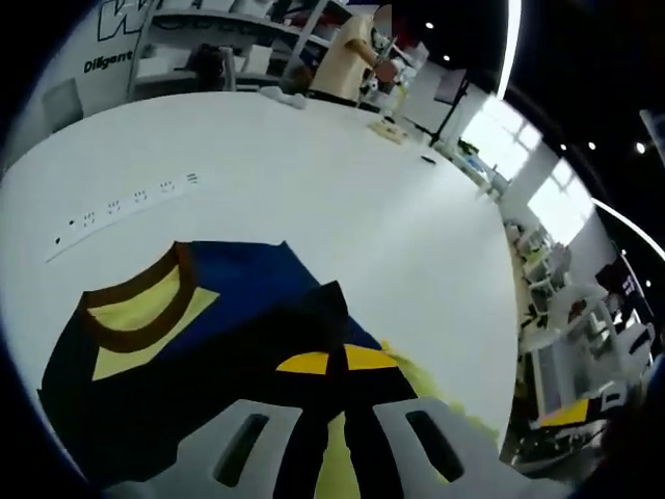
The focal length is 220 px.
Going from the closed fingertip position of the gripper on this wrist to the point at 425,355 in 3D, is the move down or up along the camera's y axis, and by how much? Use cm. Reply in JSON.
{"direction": "down", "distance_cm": 7.0}

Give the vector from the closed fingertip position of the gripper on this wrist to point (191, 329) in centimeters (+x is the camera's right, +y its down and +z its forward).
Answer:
(-11.4, 1.3, 1.5)

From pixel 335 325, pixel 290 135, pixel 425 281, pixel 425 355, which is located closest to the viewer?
pixel 335 325

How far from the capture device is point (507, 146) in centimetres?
359.6

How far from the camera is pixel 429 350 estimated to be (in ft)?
0.735

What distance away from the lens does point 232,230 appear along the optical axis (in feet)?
0.746

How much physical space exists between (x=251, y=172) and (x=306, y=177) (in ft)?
0.311

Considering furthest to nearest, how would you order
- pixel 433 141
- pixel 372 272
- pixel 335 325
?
pixel 433 141 → pixel 372 272 → pixel 335 325

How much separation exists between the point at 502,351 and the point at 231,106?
883mm

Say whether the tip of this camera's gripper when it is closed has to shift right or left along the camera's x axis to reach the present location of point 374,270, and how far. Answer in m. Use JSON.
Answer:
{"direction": "right", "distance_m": 0.050}

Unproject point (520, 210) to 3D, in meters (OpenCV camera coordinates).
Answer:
(4.469, -0.953, 3.968)

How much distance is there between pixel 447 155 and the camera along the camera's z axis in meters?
2.501

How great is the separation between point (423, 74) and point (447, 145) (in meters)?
2.472

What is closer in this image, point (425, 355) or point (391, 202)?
point (425, 355)

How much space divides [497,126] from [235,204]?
18.965 ft

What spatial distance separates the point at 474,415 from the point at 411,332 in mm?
151

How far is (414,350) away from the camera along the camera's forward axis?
21.6 cm

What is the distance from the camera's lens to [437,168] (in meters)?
0.944

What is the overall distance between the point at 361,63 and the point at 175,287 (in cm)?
144.0

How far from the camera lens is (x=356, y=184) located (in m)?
0.425

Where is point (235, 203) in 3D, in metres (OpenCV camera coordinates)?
(-0.131, -0.059, 0.257)

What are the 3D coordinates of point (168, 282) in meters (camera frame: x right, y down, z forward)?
(-0.152, 0.030, 0.155)

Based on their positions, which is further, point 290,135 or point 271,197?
point 290,135

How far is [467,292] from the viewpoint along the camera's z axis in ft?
1.100

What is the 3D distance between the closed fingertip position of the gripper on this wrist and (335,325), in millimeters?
15

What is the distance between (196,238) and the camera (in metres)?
0.199

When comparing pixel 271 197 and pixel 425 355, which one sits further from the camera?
pixel 271 197
